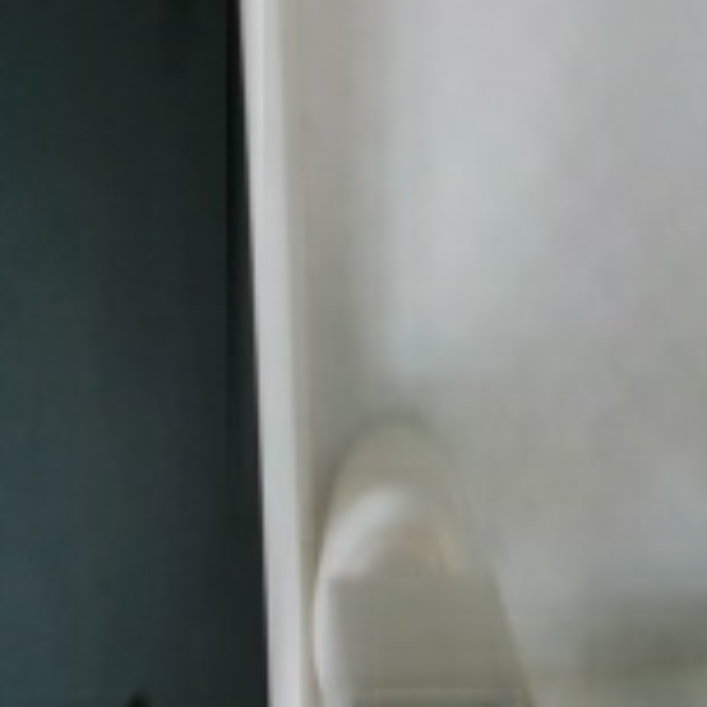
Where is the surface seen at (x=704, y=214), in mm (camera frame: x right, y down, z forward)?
(78, -17, 157)

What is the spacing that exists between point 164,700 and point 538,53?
125 millimetres

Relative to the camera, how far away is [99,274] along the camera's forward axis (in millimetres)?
171

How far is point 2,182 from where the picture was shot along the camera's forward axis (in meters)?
0.17

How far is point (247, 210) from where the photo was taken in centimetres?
16.6

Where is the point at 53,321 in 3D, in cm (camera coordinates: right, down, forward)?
(-6.8, -0.4, 17.3)

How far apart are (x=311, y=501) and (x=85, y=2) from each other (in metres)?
0.08

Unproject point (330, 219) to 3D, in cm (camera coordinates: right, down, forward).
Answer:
(-0.5, -1.7, 16.3)

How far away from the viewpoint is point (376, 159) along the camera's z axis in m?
0.16

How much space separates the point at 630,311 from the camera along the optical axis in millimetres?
161

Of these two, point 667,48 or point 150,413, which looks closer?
point 667,48

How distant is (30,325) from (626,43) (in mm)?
137

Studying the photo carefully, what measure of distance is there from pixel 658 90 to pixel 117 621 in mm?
144

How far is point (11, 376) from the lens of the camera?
17.5 cm

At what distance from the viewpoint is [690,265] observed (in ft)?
0.52

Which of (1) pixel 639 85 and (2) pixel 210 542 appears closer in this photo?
(1) pixel 639 85

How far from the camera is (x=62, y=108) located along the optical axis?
16.5 cm

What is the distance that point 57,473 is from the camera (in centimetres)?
17.8

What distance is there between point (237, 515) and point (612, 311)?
92 mm
